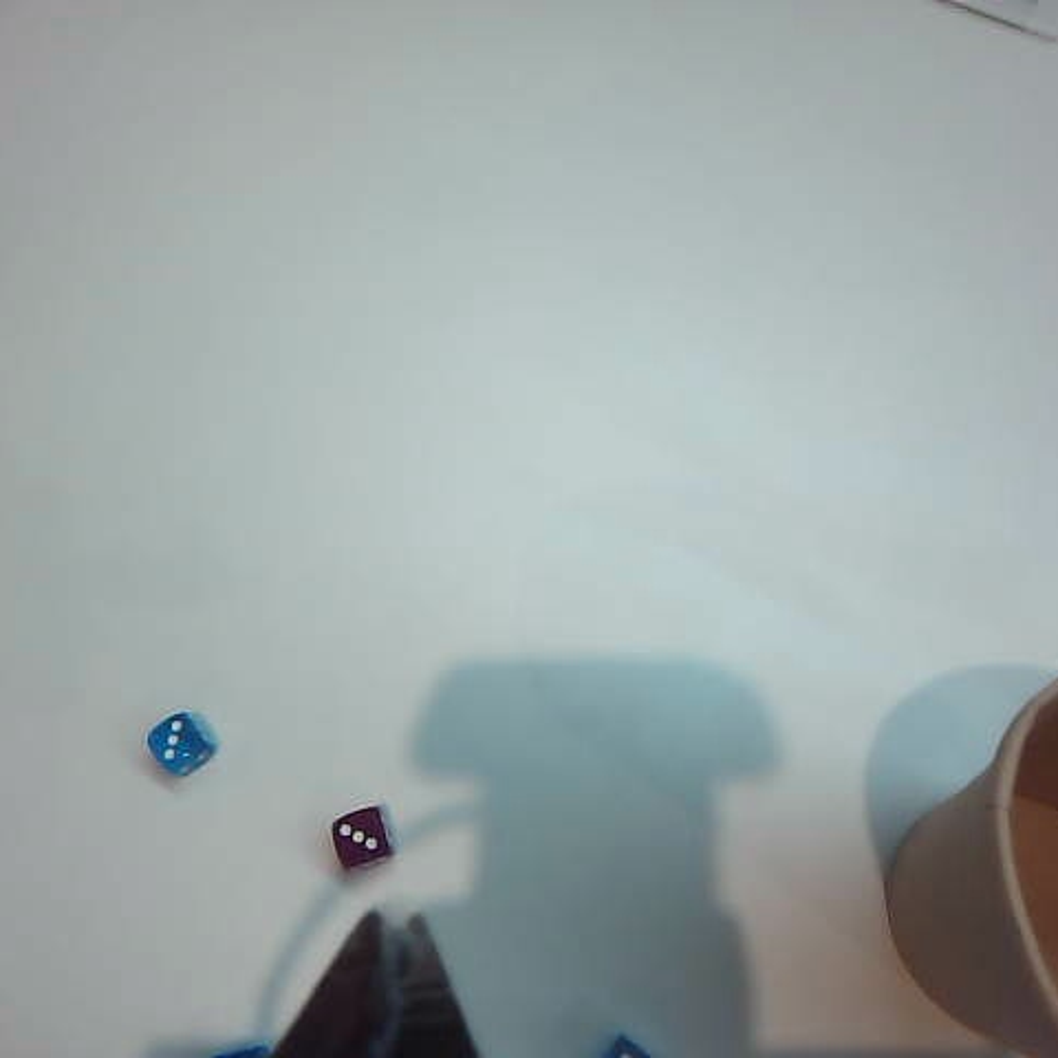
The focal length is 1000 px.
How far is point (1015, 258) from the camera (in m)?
0.297
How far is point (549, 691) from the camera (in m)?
0.257
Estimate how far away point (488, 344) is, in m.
0.299
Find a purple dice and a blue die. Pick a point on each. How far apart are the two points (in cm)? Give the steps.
Purple dice: pixel (364, 832), depth ≈ 23.5 cm
Blue die: pixel (181, 739), depth ≈ 24.8 cm
Difference across the image ≈ 5.0 cm
Depth difference = 24.8 - 23.5 = 1.3 cm
Distance = sqrt(difference across the image^2 + depth difference^2) = sqrt(5.0^2 + 1.3^2) = 5.2 cm
